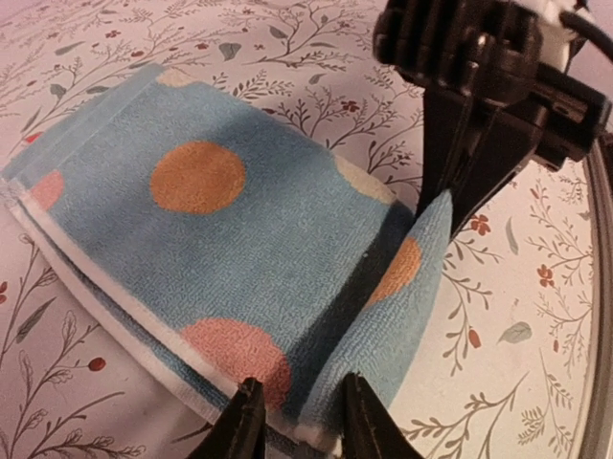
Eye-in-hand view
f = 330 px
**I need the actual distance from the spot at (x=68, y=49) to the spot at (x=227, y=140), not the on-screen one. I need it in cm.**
21.6 cm

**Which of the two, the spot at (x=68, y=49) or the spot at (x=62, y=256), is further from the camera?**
the spot at (x=68, y=49)

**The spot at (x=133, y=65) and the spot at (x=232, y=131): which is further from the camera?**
the spot at (x=133, y=65)

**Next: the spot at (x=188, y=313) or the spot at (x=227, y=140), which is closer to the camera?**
the spot at (x=188, y=313)

